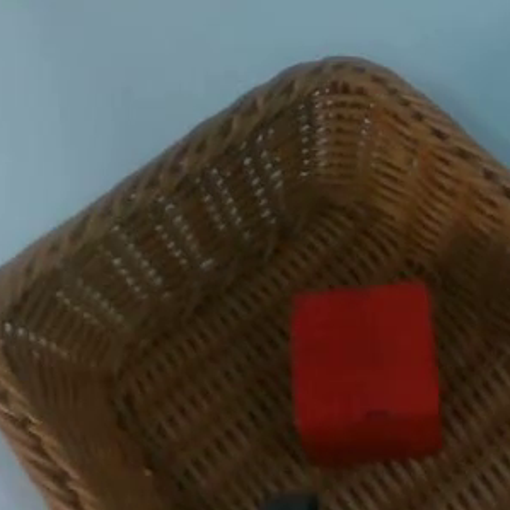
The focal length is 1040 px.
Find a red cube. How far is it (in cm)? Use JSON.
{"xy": [367, 403], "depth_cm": 34.6}
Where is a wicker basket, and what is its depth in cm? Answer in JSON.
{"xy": [128, 352], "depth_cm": 42.0}
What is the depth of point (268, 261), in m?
0.43
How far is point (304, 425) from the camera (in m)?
0.35
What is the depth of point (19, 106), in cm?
51.0
